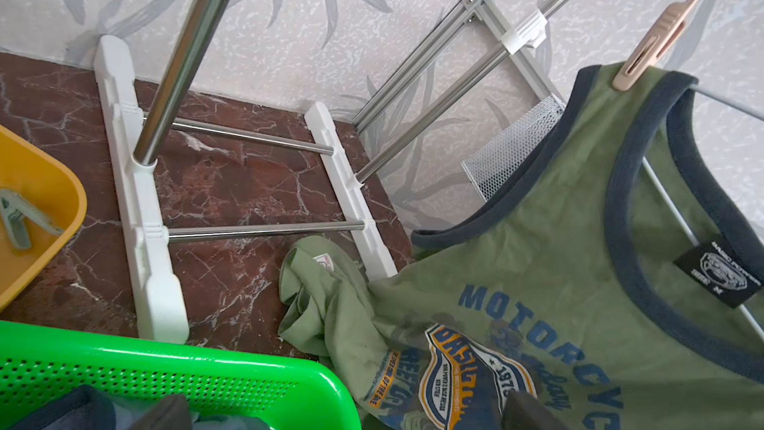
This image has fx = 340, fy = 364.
Identify whether the grey-green clip is left or right of the gripper in the image.
Left.
What is the depth gap between the gripper fingertips and the grey-green clip, along the approach direction only (millimeters)?
215 millimetres.
